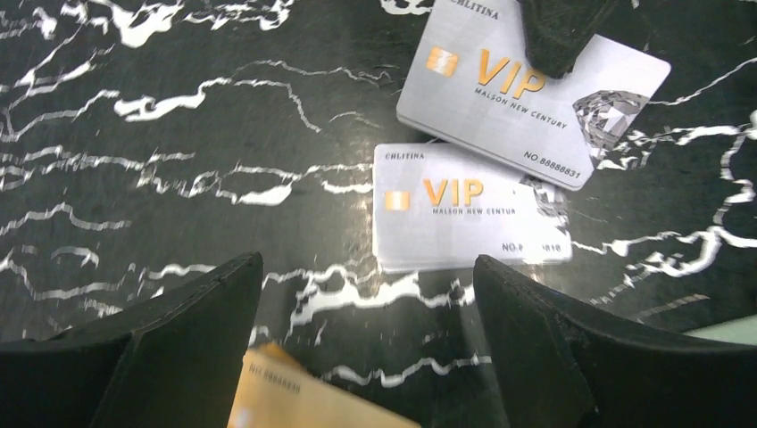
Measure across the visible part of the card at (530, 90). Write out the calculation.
Physical size: about 8.4 cm
Opposite edges: (419, 45), (625, 129)
Size in pixels = sqrt((625 - 419)^2 + (129 - 45)^2) = 222 px
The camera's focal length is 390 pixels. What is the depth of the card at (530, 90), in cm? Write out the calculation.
Depth = focal length * physical size / size in pixels = 390 * 8.4 / 222 = 14.8 cm
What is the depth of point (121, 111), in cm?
21.2
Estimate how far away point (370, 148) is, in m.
0.193
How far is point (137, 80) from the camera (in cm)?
21.4
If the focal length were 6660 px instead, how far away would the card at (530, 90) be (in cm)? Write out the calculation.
Depth = focal length * physical size / size in pixels = 6660 * 8.4 / 222 = 252.0 cm
